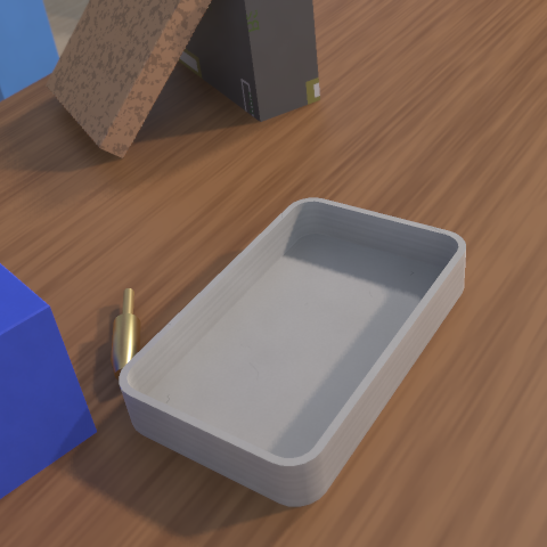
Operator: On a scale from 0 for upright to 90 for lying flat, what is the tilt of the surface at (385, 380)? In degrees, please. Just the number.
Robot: 0
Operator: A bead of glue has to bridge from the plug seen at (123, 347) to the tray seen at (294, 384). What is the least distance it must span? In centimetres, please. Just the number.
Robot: 0.6
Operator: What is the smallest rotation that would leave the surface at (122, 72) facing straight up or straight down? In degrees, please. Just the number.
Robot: 46
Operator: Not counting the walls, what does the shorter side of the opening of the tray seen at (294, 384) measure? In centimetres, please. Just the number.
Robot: 6.4
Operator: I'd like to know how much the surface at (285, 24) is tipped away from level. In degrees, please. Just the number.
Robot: 90
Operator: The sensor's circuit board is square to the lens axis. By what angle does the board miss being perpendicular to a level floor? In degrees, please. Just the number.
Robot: 38
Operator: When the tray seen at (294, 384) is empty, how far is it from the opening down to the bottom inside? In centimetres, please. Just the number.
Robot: 1.5
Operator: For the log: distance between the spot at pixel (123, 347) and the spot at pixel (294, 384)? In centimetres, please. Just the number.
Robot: 5.8
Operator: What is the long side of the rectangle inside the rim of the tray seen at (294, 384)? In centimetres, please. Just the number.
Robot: 10.7
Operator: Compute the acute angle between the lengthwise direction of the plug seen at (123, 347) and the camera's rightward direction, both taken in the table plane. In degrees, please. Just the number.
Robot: 84
